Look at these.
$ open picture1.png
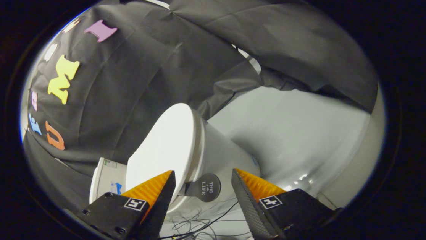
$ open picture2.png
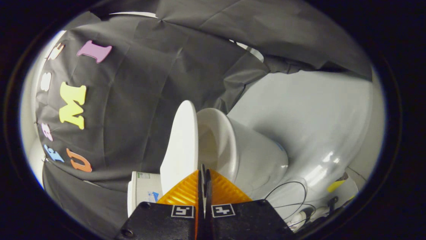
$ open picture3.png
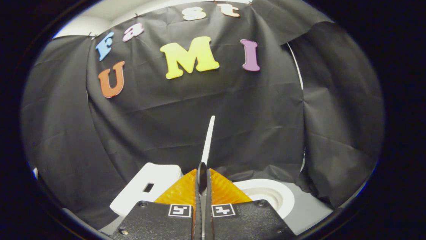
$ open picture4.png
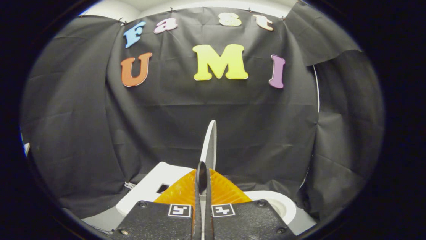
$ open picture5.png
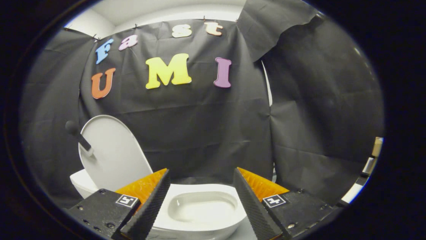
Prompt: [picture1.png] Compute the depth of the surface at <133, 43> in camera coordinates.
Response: 53.3cm

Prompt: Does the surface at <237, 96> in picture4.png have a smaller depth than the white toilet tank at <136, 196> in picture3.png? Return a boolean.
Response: False

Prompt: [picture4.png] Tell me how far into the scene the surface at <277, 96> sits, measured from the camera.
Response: 89.7cm

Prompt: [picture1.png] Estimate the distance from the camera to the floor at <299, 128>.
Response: 46.5cm

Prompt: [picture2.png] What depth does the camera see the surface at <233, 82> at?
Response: 98.5cm

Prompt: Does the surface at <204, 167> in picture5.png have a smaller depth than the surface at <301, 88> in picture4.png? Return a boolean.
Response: False

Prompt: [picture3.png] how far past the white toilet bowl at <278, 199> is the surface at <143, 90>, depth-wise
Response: 42.6cm

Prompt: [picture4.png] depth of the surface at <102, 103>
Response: 77.3cm

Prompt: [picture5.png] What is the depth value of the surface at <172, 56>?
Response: 91.6cm

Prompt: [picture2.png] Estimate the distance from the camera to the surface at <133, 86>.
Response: 73.1cm

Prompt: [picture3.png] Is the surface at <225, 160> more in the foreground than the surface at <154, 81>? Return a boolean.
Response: False

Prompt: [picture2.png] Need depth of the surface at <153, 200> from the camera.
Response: 38.9cm

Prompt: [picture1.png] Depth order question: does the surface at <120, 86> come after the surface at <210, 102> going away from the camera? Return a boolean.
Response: False

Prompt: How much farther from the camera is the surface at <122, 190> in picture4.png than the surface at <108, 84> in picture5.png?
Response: 14.8cm

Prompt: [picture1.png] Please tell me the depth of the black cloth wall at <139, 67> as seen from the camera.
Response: 66.5cm

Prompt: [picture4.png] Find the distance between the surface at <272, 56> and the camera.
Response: 79.4cm

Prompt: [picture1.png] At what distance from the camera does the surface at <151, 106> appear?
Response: 87.4cm

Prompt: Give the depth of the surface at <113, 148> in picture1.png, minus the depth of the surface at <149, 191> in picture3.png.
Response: 49.2cm

